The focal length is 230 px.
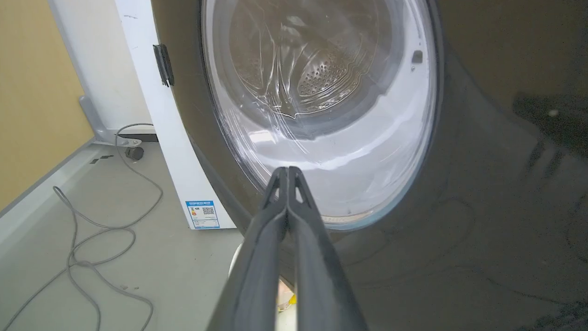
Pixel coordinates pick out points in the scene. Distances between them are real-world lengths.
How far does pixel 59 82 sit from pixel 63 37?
0.541 feet

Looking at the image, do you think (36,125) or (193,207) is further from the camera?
(36,125)

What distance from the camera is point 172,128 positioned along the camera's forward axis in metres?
0.454

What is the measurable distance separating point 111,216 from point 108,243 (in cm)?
10.9

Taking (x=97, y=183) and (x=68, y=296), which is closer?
(x=68, y=296)

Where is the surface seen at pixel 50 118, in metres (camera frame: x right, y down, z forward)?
(-0.861, -0.165, 0.749)

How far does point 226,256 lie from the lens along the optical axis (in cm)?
61.9

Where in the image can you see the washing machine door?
[462, 185]

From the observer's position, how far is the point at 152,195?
31.36 inches

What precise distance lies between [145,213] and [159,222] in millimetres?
73

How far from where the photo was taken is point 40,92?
0.704 m

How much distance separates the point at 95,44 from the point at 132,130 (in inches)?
14.45

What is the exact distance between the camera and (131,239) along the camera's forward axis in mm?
654

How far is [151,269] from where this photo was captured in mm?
585

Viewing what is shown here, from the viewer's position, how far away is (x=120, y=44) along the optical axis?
31.76 inches

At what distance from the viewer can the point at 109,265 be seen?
1.933 ft

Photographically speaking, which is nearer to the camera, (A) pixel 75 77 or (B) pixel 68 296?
(B) pixel 68 296

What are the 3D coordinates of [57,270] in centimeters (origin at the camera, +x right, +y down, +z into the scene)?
(-62.8, 28.1, 56.9)
